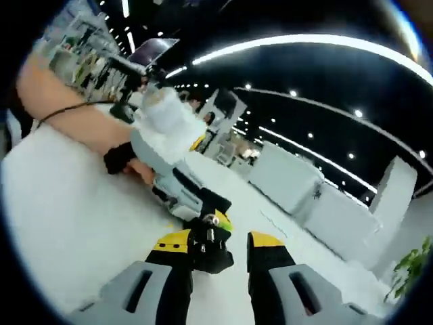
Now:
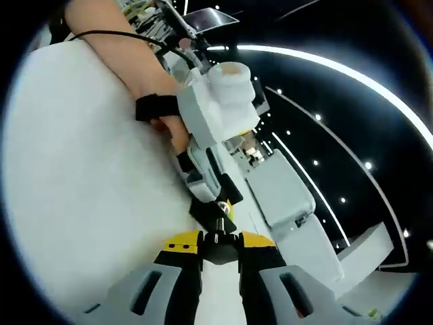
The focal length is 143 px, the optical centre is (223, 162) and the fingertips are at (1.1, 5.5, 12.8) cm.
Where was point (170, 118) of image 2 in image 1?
[133, 161]
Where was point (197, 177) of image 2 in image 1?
[174, 201]
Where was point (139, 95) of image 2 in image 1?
[104, 153]
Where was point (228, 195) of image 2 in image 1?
[214, 206]
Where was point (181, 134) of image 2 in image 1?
[146, 170]
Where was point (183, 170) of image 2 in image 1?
[163, 200]
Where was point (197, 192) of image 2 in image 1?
[179, 214]
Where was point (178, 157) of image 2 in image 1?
[153, 190]
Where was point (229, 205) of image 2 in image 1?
[218, 215]
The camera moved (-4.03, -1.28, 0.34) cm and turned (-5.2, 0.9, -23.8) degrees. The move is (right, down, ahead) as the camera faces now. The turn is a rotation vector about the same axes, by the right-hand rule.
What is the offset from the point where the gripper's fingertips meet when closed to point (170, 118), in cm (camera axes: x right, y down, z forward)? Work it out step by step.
Match in image 1: (133, 161)
Lens distortion: too large to triangulate
Depth by eye ≈ 13.5 cm
Right of the camera ≈ -5.4 cm
Down from the camera ≈ -4.5 cm
Offset = (right, down, depth) - fingertips = (-5.4, -4.5, 13.5) - (1.1, 5.5, 12.8) = (-6.5, -10.0, 0.7) cm
Would the fingertips close on that exact spot? no
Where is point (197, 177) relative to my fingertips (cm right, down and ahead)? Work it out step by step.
Match in image 1: (174, 201)
Lens distortion: too large to triangulate
Depth by eye ≈ 15.8 cm
Right of the camera = (x - centre x) × depth / focal length = (197 - 223) × 15.8 / 143 = -2.9 cm
Down from the camera = (y - centre y) × depth / focal length = (177 - 162) × 15.8 / 143 = 1.7 cm
Offset = (right, down, depth) - fingertips = (-2.9, 1.7, 15.8) - (1.1, 5.5, 12.8) = (-4.0, -3.8, 3.0) cm
Would the fingertips close on that exact spot? no
